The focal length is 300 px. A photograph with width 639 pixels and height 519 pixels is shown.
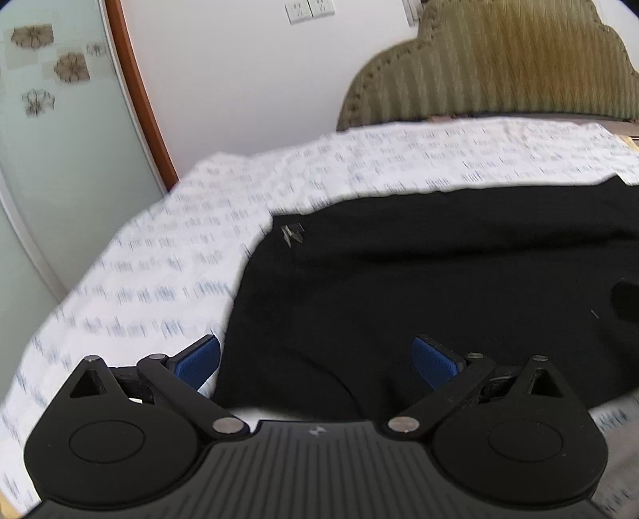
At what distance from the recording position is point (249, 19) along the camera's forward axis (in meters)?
0.850

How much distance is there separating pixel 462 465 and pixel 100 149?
48.48 inches

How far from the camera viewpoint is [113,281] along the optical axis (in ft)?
1.305

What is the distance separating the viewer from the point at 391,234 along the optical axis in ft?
1.047

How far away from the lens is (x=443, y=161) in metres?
0.511

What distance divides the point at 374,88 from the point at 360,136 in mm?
437

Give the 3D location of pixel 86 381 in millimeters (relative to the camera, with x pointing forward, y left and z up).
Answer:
(73, 79, -40)

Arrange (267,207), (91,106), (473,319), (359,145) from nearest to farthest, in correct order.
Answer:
1. (473,319)
2. (267,207)
3. (359,145)
4. (91,106)

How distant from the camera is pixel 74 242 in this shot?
0.695 meters

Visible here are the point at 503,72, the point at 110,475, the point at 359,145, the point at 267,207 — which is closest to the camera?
the point at 110,475

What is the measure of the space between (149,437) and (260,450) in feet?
0.081

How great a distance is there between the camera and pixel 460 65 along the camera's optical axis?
0.879m

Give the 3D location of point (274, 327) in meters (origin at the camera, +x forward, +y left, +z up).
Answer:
(0.259, 0.039, -0.056)

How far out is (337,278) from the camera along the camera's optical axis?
298 mm

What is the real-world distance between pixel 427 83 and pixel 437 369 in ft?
3.860

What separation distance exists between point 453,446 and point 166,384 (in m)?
0.078

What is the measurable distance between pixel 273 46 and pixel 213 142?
0.489m

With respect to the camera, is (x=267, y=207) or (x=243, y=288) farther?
(x=267, y=207)

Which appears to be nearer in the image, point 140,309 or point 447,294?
point 447,294

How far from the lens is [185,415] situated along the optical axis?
63mm

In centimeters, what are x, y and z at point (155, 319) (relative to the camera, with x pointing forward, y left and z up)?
(31.7, 19.5, -6.7)

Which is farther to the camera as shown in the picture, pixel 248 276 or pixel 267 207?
pixel 267 207

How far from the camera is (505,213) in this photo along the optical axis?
29.7cm
